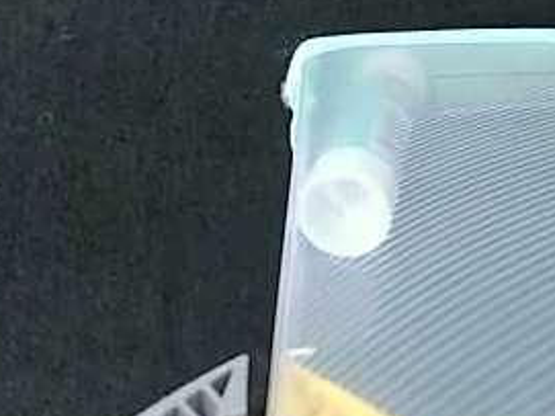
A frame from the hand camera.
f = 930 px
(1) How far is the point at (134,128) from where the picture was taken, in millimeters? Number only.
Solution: 238
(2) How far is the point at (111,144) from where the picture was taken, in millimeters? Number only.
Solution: 238
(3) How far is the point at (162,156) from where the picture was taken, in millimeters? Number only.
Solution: 238
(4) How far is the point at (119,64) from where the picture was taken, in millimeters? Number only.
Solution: 237
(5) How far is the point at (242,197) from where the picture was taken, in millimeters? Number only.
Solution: 239
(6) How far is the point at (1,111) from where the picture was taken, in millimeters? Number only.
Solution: 238
